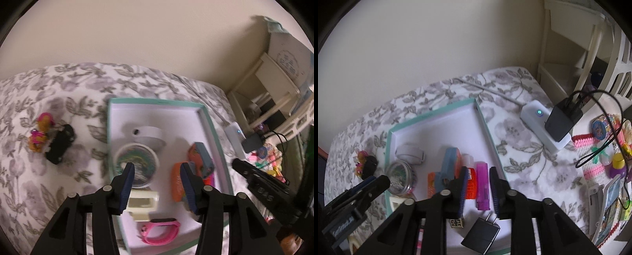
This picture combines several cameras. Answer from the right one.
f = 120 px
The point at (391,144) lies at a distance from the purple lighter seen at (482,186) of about 23cm.
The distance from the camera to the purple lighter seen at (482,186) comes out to 18cm.
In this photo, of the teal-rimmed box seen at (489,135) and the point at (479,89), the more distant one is the point at (479,89).
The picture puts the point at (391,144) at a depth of 24cm.
